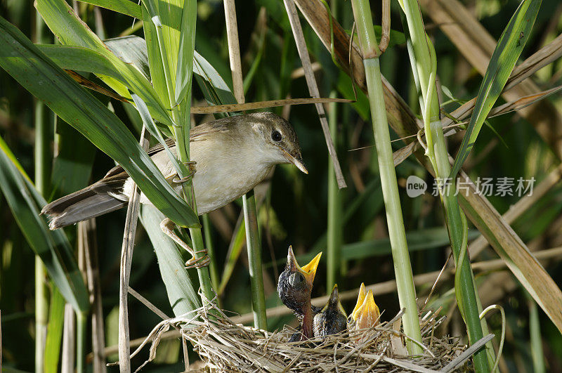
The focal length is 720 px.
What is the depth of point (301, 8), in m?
0.37
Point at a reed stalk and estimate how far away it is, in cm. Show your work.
Location: (183, 160)
Endpoints: (160, 27), (204, 303)
Size in pixels = √((204 − 160)² + (303 − 27)²) = 279 px
Physical size ≈ 13.0 cm
Distance from the camera = focal length × physical size ÷ size in pixels = 720 × 13.0 ÷ 279 = 33.5 cm
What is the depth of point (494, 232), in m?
0.36
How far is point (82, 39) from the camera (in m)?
0.32
